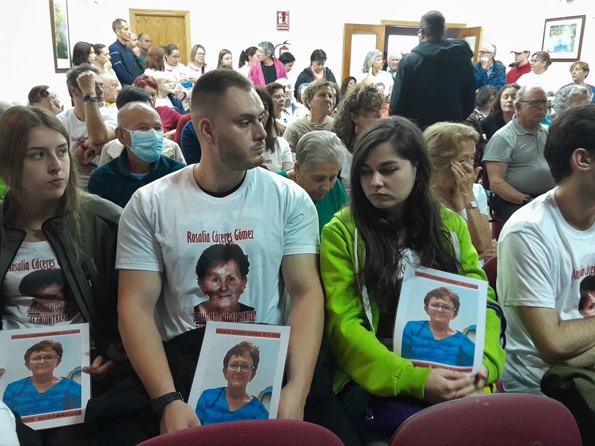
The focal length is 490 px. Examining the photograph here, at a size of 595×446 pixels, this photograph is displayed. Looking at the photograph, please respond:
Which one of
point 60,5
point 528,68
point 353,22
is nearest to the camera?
point 60,5

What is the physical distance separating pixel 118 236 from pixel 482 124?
4.26 m

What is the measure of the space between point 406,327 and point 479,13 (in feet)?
37.9

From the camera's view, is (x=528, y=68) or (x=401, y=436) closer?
(x=401, y=436)

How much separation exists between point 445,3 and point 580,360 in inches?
452

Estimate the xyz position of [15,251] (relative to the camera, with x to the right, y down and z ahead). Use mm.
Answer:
(-940, 95, 1617)

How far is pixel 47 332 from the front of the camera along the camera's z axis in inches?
59.5

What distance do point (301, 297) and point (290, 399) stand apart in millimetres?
353

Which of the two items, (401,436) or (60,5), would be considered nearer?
(401,436)

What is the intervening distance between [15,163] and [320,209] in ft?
4.37

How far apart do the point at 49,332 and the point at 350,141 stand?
7.62 ft

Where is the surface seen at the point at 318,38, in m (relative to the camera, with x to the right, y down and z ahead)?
(0.46, -4.02, 10.65)

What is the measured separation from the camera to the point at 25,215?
5.52 feet

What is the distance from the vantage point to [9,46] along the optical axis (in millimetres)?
4575

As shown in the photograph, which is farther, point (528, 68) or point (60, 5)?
point (528, 68)

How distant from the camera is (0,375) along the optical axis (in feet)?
4.74

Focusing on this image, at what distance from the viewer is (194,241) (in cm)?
157

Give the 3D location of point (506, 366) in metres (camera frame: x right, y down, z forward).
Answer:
(0.78, 0.53, 1.83)

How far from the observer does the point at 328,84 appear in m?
3.97

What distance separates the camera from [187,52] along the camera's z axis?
10111mm

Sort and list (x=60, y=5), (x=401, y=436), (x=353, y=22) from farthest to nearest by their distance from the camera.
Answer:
(x=353, y=22) → (x=60, y=5) → (x=401, y=436)

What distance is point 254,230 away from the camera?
5.31 feet

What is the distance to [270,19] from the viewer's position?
33.7 feet
